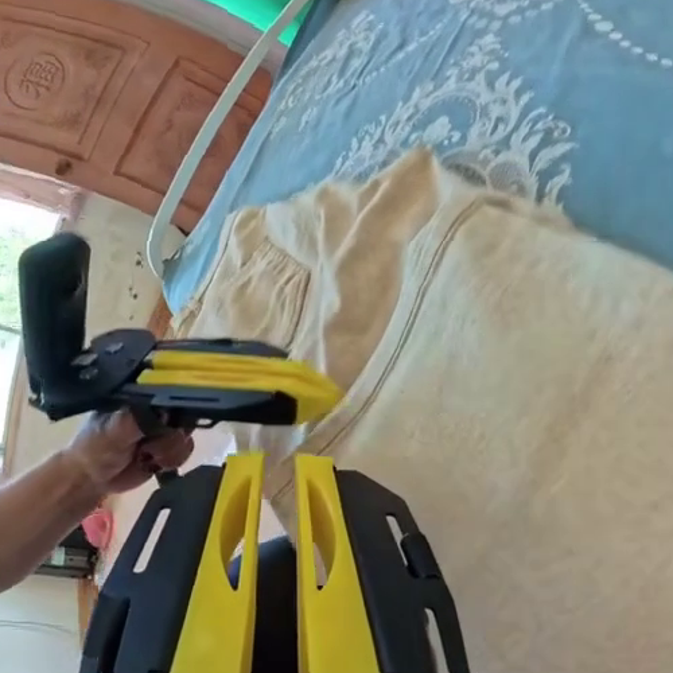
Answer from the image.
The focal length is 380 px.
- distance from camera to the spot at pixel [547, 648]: 14 cm
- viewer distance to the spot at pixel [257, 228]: 61 cm
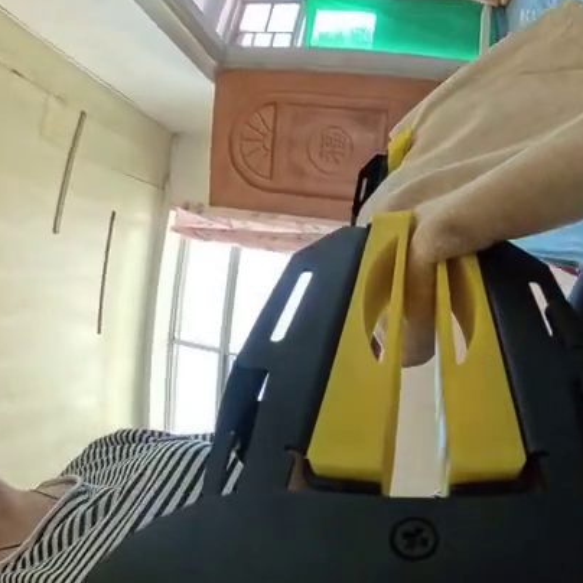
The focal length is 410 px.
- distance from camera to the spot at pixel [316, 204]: 346 cm
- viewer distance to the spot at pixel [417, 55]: 293 cm
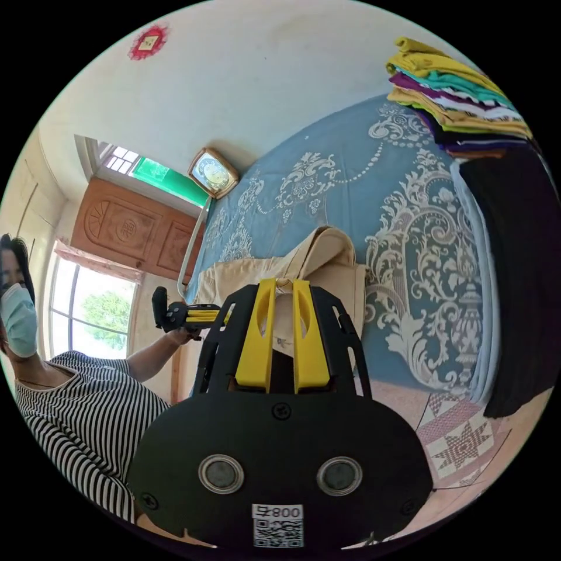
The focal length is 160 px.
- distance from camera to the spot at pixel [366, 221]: 43 cm
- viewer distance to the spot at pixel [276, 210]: 78 cm
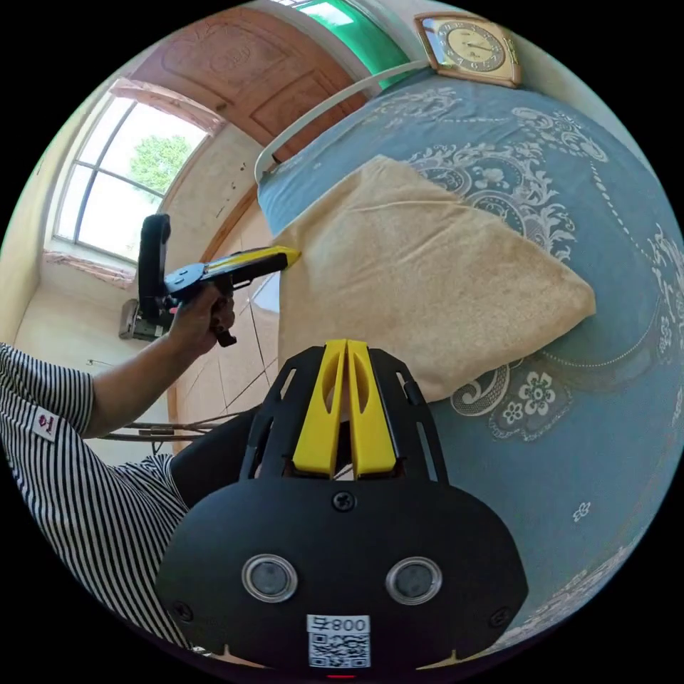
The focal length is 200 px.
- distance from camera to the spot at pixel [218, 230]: 291 cm
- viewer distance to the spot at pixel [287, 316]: 35 cm
